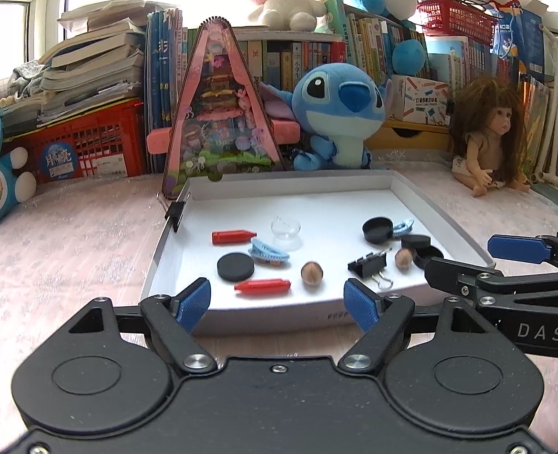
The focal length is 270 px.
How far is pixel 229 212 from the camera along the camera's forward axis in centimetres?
33.1

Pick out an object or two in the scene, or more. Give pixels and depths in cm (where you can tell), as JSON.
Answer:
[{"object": "pale lace cloth", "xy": [68, 249]}, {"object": "black disc", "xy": [236, 266], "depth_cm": 23.9}, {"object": "binder clip", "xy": [367, 264], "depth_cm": 22.9}, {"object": "pink triangular toy house", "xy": [219, 107], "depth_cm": 33.8}, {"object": "clear cup", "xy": [285, 229]}, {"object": "blue Stitch plush", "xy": [335, 107], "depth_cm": 34.0}]

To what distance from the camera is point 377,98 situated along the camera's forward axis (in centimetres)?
35.1

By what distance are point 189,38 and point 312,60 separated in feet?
0.731

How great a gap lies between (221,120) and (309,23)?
0.268 metres

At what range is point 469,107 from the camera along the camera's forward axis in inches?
15.09

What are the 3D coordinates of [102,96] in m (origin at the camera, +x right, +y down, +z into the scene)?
(-0.282, -0.203, 0.329)

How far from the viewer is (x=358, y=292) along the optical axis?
0.387 ft

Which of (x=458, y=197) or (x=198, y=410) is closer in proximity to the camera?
(x=198, y=410)

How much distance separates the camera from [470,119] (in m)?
0.394

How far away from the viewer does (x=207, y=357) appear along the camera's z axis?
0.062 metres

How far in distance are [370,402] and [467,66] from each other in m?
0.683

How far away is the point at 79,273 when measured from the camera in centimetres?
22.4

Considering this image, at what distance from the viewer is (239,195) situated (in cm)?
36.4

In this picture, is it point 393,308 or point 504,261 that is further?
point 504,261

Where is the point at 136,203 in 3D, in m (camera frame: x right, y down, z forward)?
(-0.202, -0.032, 0.348)

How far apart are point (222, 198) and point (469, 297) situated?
12.37 inches

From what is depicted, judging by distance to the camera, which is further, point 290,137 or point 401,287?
point 290,137
